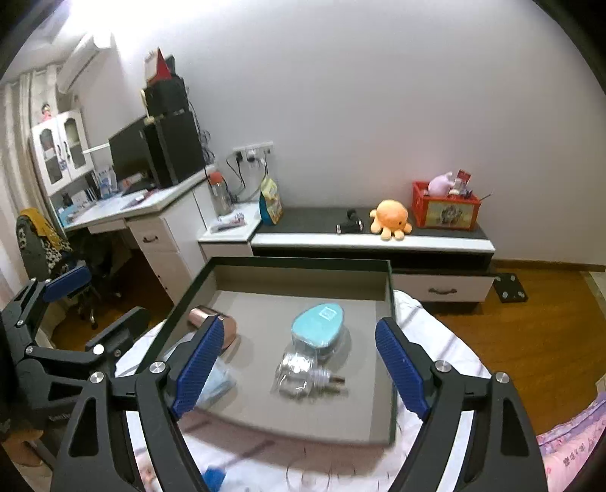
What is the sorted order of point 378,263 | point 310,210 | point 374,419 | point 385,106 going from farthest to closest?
point 310,210 → point 385,106 → point 378,263 → point 374,419

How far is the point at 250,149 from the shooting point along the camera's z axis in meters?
1.132

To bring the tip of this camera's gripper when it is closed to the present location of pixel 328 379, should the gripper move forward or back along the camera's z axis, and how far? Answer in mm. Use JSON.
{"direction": "forward", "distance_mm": 85}

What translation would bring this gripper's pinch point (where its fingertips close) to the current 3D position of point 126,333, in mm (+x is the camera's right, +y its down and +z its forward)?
(-102, 7, -23)

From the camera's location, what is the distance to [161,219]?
0.872m

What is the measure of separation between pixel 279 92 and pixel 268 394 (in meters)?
1.184

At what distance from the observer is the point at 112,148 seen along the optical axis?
1.097 metres

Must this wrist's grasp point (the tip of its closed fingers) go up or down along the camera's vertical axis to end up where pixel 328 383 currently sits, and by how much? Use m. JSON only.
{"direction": "down", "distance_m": 0.090}

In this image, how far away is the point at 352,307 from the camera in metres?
0.307

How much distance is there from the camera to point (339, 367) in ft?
0.788

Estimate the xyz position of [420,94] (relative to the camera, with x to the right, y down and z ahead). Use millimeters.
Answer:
(566, -766, 765)

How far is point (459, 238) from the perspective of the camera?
2.839 ft

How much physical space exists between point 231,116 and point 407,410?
4.371ft

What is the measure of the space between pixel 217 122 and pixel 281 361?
126.9cm

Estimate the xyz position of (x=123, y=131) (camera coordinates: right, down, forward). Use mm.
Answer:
(-1119, -827, 1009)

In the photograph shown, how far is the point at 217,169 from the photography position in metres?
1.221

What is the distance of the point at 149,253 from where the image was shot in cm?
103.8

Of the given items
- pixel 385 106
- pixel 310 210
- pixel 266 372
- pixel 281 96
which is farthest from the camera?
pixel 310 210

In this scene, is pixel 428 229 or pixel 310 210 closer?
pixel 428 229

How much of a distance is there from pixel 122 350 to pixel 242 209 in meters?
1.243

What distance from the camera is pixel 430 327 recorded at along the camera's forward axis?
0.255m

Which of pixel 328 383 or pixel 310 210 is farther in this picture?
pixel 310 210

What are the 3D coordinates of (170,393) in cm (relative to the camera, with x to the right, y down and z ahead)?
(-4.3, 4.5, 6.0)

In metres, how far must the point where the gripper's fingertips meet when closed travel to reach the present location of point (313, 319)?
0.136

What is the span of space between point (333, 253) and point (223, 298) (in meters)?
0.680

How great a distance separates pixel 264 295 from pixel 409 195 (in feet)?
3.463

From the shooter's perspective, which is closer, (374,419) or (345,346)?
(374,419)
